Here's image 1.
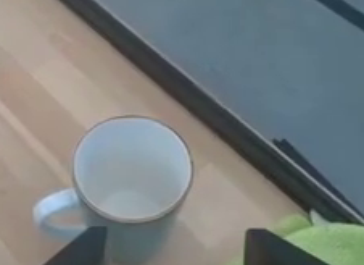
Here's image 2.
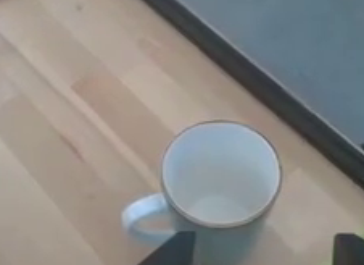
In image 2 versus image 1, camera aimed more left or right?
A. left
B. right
A
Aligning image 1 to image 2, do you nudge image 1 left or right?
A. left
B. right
B
